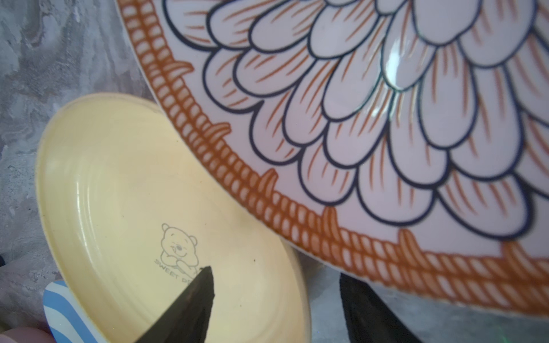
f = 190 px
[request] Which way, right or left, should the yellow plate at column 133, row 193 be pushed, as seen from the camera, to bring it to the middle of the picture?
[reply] right
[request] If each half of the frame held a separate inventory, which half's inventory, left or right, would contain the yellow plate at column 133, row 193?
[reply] left
